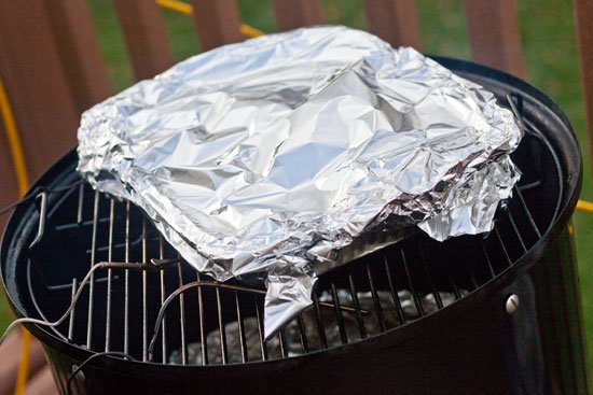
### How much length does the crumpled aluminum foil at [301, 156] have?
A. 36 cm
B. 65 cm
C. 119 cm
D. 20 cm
A

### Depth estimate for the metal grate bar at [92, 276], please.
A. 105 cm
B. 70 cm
A

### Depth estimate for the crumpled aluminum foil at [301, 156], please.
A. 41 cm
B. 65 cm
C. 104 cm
C

